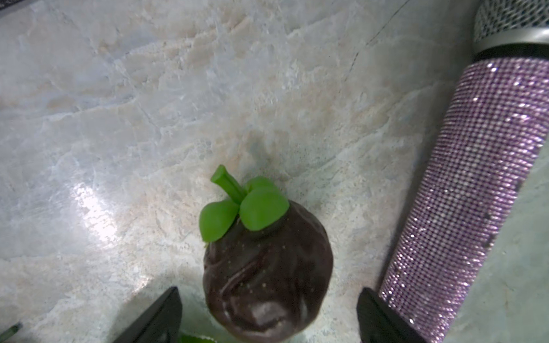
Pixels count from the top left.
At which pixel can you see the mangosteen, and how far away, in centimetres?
(266, 275), 8 cm
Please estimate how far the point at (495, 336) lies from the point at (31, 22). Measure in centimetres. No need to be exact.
37 cm.
